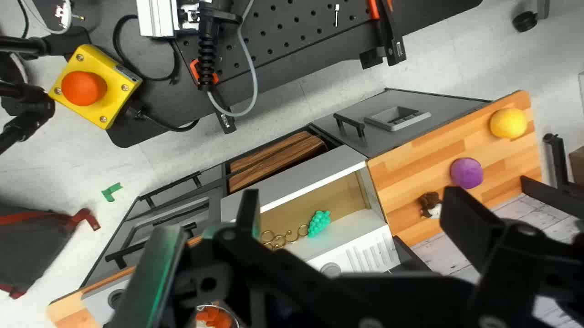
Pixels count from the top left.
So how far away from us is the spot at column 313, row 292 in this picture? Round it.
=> 0.08 meters
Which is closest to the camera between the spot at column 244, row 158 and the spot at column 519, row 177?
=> The spot at column 519, row 177
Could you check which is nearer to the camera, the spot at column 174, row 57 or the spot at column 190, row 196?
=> The spot at column 174, row 57
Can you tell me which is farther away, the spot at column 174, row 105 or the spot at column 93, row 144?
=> The spot at column 93, row 144
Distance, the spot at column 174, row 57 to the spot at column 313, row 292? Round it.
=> 0.45 meters
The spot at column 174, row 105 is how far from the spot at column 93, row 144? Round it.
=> 0.84 meters
